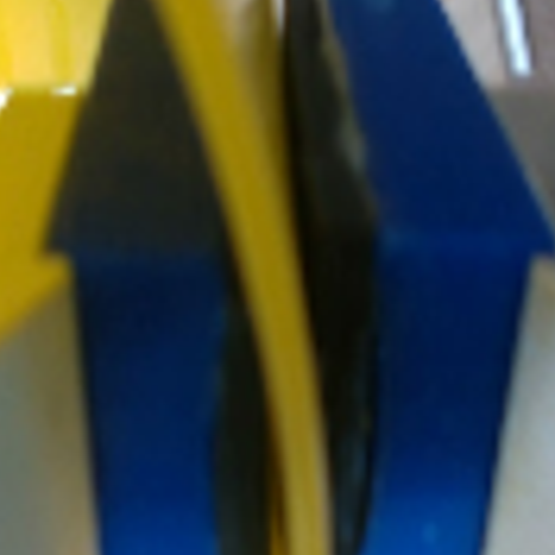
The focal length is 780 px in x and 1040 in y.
Q: Check: the surface at (507, 34) nearer than 95 cm to camera? Return JSON.
A: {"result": true}
Q: The surface at (545, 53) is how far from the surface at (507, 34)? Answer in cm. Round it. Return JSON.
A: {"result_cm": 5}
Q: Where along the depth axis is the surface at (532, 22), counting from the camera? Answer in cm. Round it. Return JSON.
A: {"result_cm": 71}
Q: Where along the depth axis is the surface at (526, 59), counting from the camera? Answer in cm. Round it. Return JSON.
A: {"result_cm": 70}
Q: What distance separates the surface at (545, 53) from the camera? Answer in cm. Round it. Return JSON.
A: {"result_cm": 71}
